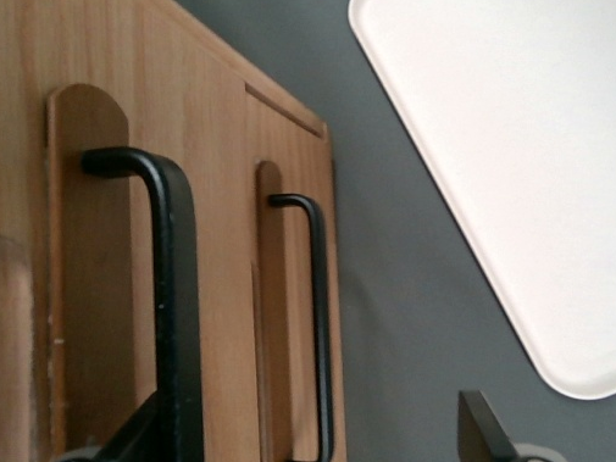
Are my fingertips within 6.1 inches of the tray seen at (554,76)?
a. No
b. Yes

a.

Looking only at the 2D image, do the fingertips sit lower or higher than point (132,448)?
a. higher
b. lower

a.

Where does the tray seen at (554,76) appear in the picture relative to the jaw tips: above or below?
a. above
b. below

a.

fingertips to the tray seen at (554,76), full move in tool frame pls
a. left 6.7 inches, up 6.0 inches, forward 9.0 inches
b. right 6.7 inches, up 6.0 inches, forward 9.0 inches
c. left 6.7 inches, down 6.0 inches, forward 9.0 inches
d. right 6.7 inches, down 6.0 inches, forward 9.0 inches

b.

